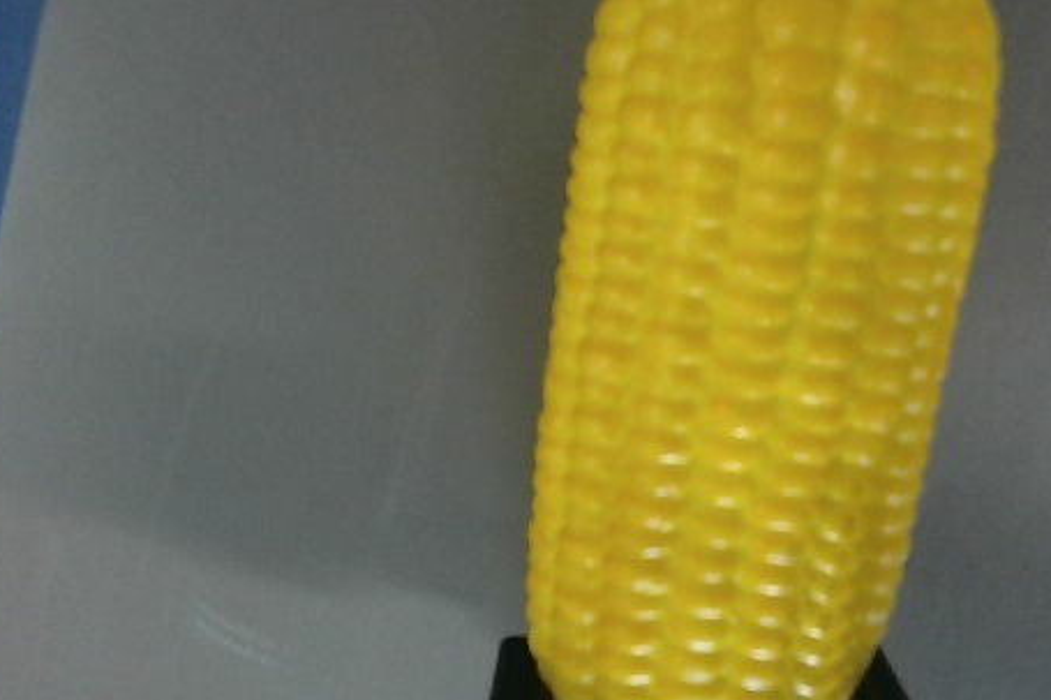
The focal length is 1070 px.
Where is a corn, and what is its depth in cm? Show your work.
Position in the image: (768, 338)
Edge pixels: (549, 362), (936, 413)
Size in the image = √((936 - 549)² + (413 - 362)²) = 390 px
True size ≈ 4.6 cm
Depth = focal length × true size / size in the image = 1070 × 4.6 / 390 = 12.6 cm
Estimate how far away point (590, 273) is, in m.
0.124
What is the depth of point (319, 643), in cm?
17.6
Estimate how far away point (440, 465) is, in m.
0.172
